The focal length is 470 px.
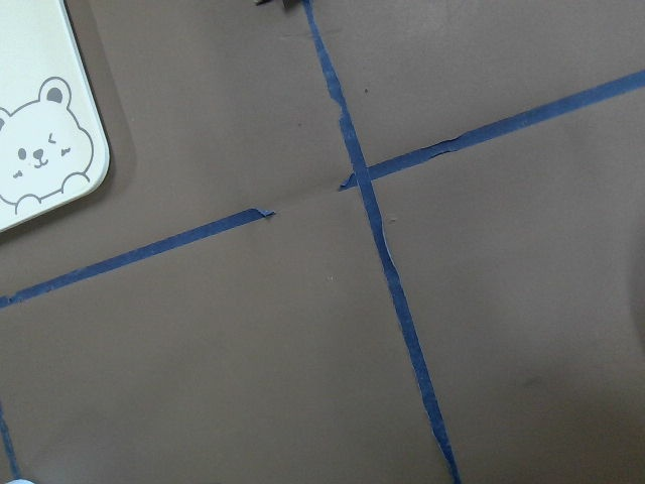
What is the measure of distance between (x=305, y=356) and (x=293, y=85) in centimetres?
20.6

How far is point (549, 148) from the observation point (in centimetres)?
30.6

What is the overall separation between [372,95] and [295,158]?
2.85 inches

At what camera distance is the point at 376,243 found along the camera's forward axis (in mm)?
339

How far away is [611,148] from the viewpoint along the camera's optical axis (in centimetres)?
29.7

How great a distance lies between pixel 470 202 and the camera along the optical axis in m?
0.321

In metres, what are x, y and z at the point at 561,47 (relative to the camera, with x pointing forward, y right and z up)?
(0.302, 0.155, 0.125)

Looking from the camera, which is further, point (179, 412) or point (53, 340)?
point (53, 340)

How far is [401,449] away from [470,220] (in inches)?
6.83

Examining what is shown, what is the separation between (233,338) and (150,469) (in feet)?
0.466

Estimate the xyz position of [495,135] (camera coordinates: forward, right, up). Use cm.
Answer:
(31.5, 11.6, 7.1)

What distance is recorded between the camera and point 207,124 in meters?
0.369

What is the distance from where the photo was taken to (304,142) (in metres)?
0.349

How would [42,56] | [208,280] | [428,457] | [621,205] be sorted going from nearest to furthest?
[621,205] → [428,457] → [208,280] → [42,56]

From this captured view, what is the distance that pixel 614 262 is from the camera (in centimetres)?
30.0

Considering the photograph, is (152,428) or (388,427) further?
(152,428)

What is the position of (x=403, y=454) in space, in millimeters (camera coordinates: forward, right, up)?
(341, 58, -156)

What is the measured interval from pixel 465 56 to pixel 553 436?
264mm

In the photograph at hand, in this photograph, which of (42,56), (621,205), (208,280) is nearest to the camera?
(621,205)

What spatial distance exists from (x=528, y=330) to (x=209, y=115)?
0.284 metres

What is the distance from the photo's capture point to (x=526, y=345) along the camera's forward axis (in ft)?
1.037

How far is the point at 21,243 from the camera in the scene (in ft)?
1.383

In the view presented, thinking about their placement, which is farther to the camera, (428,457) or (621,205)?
(428,457)
